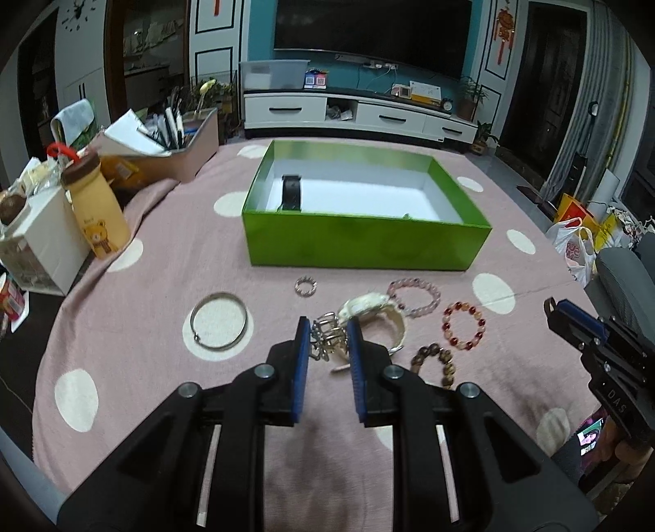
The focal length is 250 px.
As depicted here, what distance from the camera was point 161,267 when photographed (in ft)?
0.85

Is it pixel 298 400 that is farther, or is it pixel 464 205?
pixel 464 205

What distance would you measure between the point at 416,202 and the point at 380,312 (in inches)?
9.86

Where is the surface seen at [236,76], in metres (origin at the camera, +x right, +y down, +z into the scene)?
(-0.734, -1.475, 1.536)

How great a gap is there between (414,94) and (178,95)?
214.0 centimetres

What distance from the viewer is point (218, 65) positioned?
1.43 metres

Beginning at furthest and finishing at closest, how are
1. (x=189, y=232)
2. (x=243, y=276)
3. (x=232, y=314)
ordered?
1. (x=189, y=232)
2. (x=243, y=276)
3. (x=232, y=314)

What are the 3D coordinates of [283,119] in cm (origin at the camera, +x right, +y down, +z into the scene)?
(-32.5, -103.3, 164.2)

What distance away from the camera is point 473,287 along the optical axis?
0.28 m

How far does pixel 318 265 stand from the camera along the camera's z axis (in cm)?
27.8

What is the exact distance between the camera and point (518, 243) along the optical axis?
36.4 cm

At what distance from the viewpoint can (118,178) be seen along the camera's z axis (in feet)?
0.97

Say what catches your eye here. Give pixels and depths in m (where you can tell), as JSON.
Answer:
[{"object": "cream wristwatch", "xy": [375, 310], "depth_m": 0.217}, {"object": "brown bead bracelet", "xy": [440, 362]}, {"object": "black strap bracelet", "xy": [292, 192]}, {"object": "small beaded ring", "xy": [306, 286]}, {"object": "pale pink bead bracelet", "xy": [414, 297]}, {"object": "plain silver bangle", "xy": [219, 325]}]

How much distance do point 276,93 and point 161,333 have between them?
5.881ft

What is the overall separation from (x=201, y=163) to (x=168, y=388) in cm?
41.8

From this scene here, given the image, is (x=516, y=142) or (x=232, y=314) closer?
(x=232, y=314)

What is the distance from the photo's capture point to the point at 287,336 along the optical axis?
219 mm

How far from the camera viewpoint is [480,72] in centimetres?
163.2
